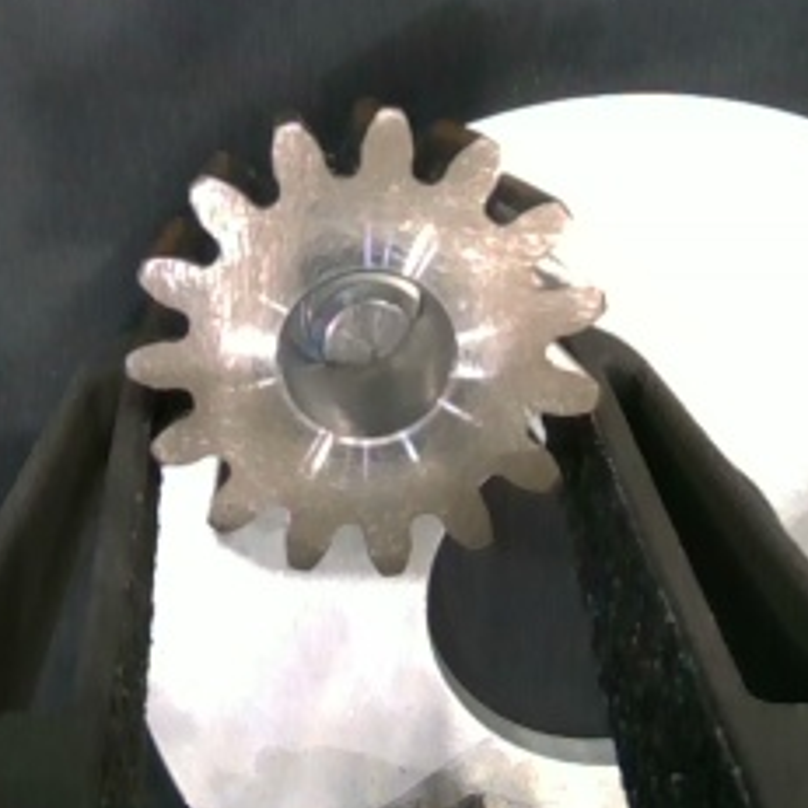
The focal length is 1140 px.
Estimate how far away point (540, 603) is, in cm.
16.4
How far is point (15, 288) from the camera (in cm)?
16.0
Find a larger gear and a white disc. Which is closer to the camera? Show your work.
Larger gear: at (362, 386), depth ≈ 10.2 cm
White disc: at (792, 239), depth ≈ 14.5 cm
Depths: 10.2 < 14.5
Closer: larger gear
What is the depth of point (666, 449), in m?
0.098
